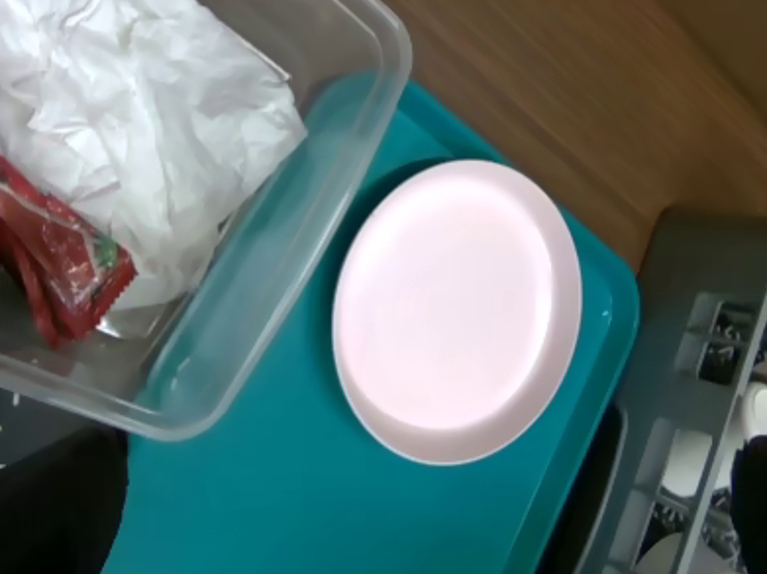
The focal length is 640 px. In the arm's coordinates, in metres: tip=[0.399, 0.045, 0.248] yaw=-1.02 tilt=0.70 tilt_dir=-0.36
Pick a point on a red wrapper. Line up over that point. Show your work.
Red wrapper: at (69, 265)
Spot straight below the gripper: (147, 283)
Gap right in the picture ≈ -0.032 m
Gap up in the picture ≈ 0.011 m
Picture right, in the arm's axes = (cos(yaw), sin(yaw)) = (cos(-1.02), sin(-1.02)) = (0.523, -0.852)
Picture up, in the arm's axes = (-sin(yaw), cos(yaw)) = (0.852, 0.523)
Move = gap right · picture right + gap up · picture up = -0.032 · (0.523, -0.852) + 0.011 · (0.852, 0.523) = (-0.007, 0.033) m
Goal = tip + move = (0.399, 0.045) + (-0.007, 0.033) = (0.392, 0.078) m
Length of the move = √((-0.007)² + 0.033²) = 0.034 m
Lined up to begin with (within 0.02 m)? 0.034 ≥ 0.02, so no
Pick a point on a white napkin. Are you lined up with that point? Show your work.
White napkin: at (118, 93)
Spot straight below the gripper: (147, 283)
Gap right in the picture ≈ -0.012 m
Gap up in the picture ≈ 0.084 m
Picture right, in the arm's axes = (cos(yaw), sin(yaw)) = (cos(-1.02), sin(-1.02)) = (0.523, -0.852)
Picture up, in the arm's axes = (-sin(yaw), cos(yaw)) = (0.852, 0.523)
Move = gap right · picture right + gap up · picture up = -0.012 · (0.523, -0.852) + 0.084 · (0.852, 0.523) = (0.065, 0.054) m
Goal = tip + move = (0.399, 0.045) + (0.065, 0.054) = (0.464, 0.099) m
Length of the move = √(0.065² + 0.054²) = 0.085 m
Lined up (within 0.02 m)? 0.085 ≥ 0.02, so no
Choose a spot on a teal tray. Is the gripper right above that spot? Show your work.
Teal tray: at (279, 500)
Spot straight below the gripper: (147, 283)
Gap right in the picture ≈ 0.072 m
Gap up in the picture ≈ -0.130 m
Picture right, in the arm's axes = (cos(yaw), sin(yaw)) = (cos(-1.02), sin(-1.02)) = (0.523, -0.852)
Picture up, in the arm's axes = (-sin(yaw), cos(yaw)) = (0.852, 0.523)
Move = gap right · picture right + gap up · picture up = 0.072 · (0.523, -0.852) + (-0.130) · (0.852, 0.523) = (-0.073, -0.129) m
Goal = tip + move = (0.399, 0.045) + (-0.073, -0.129) = (0.326, -0.084) m
Length of the move = √((-0.073)² + (-0.129)²) = 0.148 m
Lined up (within 0.02 m)? 0.148 ≥ 0.02, so no
